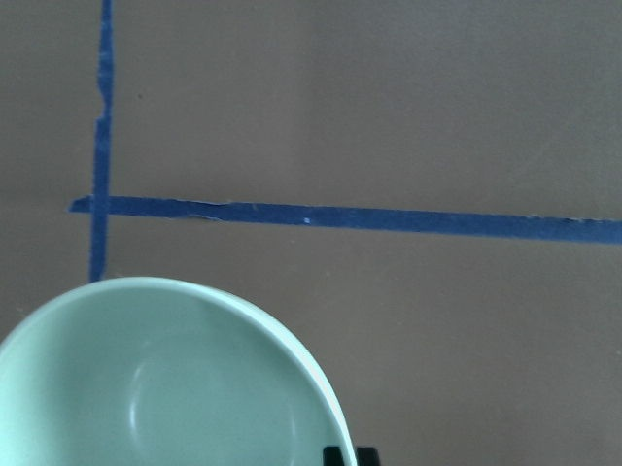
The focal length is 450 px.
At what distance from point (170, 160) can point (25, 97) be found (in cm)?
9.6

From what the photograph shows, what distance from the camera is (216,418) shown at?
0.188 metres

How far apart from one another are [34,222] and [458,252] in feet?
0.736

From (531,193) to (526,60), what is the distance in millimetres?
58

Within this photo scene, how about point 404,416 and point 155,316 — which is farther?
point 404,416

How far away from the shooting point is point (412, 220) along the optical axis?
20.7 centimetres

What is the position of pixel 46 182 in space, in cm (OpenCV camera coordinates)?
(-14.6, -2.7, 24.6)

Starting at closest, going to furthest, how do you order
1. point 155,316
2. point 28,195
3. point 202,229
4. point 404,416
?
point 155,316, point 404,416, point 202,229, point 28,195

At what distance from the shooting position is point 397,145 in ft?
0.682

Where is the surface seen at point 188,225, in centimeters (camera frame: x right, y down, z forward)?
(-6.3, -0.3, 22.9)

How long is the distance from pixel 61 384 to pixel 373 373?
133 mm

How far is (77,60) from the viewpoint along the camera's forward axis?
24.2 cm

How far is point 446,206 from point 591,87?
78 millimetres

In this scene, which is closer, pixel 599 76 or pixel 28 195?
pixel 599 76

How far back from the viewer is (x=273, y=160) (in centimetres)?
22.0

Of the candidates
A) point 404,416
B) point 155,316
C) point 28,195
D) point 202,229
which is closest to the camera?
point 155,316

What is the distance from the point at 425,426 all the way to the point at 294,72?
178mm

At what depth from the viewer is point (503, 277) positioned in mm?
199

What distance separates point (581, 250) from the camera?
0.631 ft

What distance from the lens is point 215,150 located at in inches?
8.90

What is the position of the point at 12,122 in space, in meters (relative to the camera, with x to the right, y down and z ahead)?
(-0.168, -0.061, 0.251)

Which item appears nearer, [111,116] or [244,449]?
[244,449]

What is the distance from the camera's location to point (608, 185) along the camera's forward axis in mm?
190
